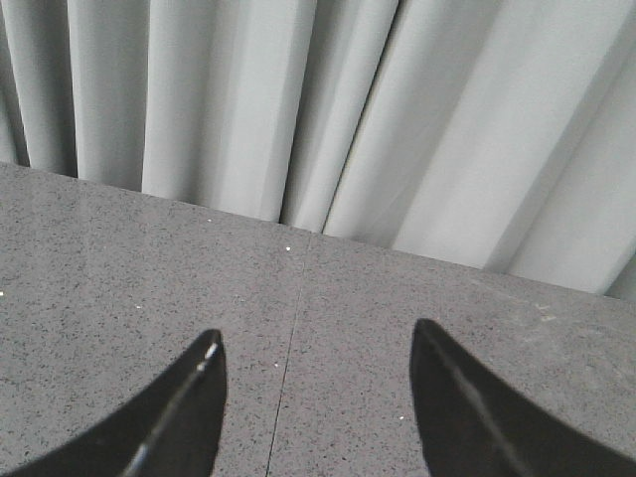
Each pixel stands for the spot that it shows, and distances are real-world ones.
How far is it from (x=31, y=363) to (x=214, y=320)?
15.9 centimetres

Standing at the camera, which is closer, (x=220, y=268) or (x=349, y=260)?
(x=220, y=268)

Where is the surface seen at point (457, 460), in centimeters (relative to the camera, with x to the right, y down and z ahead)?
(2.4, 4.0, 8.4)

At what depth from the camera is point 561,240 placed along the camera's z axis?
0.68 metres

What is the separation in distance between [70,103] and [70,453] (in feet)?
2.17

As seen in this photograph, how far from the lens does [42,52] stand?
0.58 meters

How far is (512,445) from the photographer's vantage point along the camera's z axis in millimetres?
66

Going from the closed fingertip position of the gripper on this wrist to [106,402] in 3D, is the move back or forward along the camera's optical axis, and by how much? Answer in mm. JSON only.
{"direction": "forward", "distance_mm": 282}

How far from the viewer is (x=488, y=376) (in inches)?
3.41

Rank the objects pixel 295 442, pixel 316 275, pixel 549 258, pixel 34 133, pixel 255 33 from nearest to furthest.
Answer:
1. pixel 295 442
2. pixel 255 33
3. pixel 316 275
4. pixel 34 133
5. pixel 549 258

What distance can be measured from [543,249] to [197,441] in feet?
2.31

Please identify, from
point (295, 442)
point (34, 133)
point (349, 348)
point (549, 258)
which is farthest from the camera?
point (549, 258)

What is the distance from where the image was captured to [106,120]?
0.62 metres

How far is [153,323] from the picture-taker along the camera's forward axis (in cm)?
47.5

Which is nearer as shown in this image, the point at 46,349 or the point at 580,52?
the point at 46,349

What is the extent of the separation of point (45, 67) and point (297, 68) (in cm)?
30.5

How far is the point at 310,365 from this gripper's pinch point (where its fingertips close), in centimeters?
37.1

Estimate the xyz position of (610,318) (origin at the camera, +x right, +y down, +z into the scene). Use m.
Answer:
(0.383, 0.119, 0.640)

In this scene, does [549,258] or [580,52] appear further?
[549,258]

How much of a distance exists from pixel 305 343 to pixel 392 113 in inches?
10.87

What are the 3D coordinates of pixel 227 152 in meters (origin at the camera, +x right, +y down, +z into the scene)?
(-0.113, -0.095, 0.629)

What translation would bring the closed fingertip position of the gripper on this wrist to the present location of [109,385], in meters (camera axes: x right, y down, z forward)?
(-0.174, 0.100, 0.295)

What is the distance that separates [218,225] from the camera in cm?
62.9

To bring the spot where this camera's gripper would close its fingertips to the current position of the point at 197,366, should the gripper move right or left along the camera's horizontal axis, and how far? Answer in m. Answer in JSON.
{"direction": "left", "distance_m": 0.025}

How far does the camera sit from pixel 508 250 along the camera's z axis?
2.238ft

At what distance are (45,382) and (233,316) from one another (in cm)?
17.3

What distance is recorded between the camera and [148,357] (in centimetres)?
44.2
